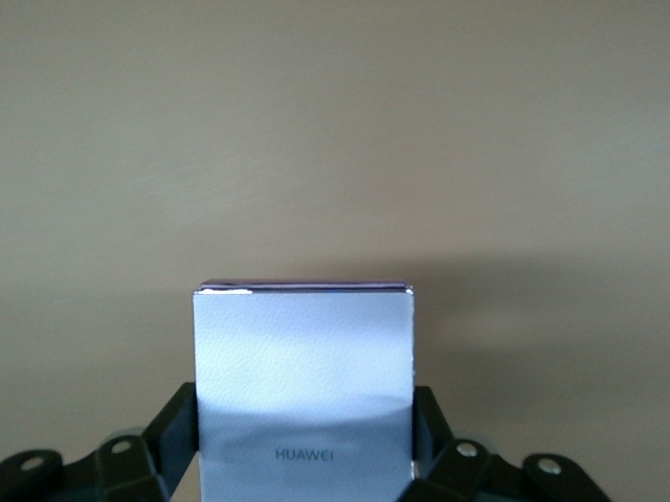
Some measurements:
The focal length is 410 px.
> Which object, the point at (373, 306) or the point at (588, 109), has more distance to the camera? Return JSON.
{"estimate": "point at (588, 109)"}
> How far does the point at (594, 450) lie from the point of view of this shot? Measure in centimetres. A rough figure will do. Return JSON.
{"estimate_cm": 24}
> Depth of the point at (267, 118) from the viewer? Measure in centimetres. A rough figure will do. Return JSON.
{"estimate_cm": 23}
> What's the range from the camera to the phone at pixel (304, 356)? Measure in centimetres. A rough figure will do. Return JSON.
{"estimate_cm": 14}
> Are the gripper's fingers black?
Yes, the gripper's fingers are black.
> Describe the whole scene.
Two black gripper fingers hold a pale blue, textured object with HUAWEI printed on it, which looks like a folding phone. Behind it is a plain greyish-beige surface with soft shadows.
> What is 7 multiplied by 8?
7 multiplied by 8 is 56.
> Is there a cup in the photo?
No, there isn't.
